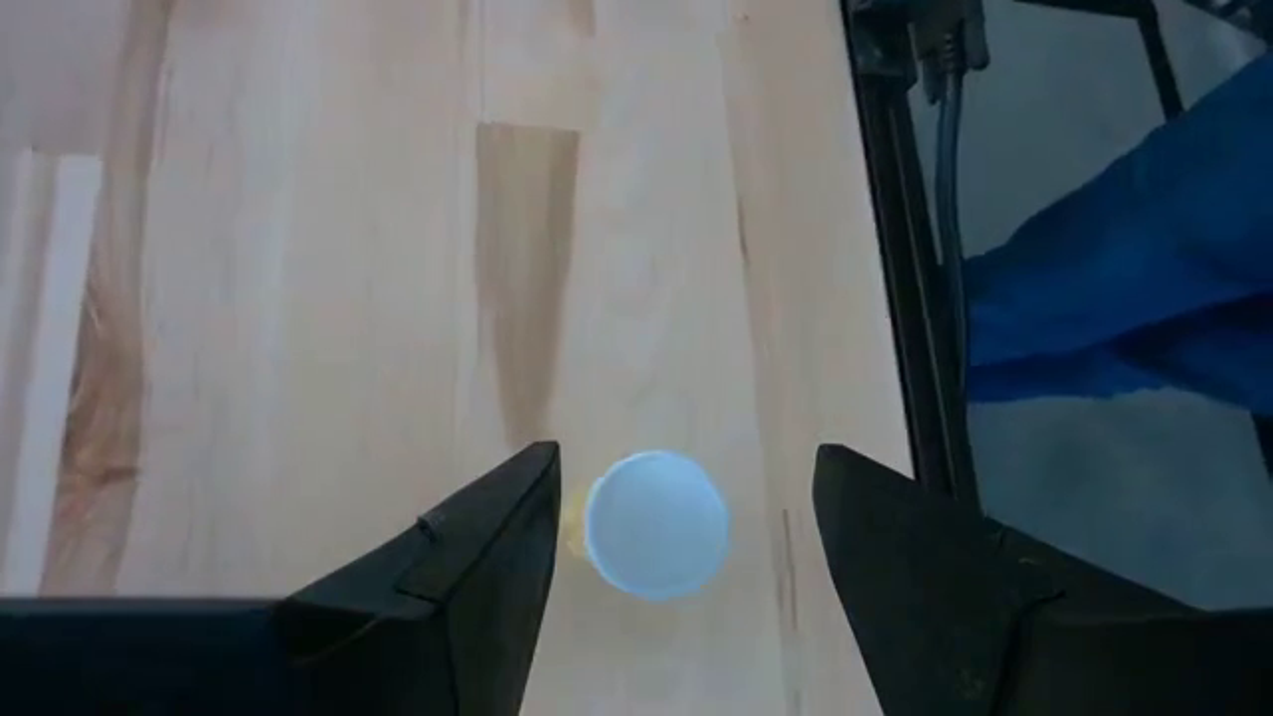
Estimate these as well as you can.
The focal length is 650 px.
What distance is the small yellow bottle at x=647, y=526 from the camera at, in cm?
11.2
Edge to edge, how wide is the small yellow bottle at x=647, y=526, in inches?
1.0
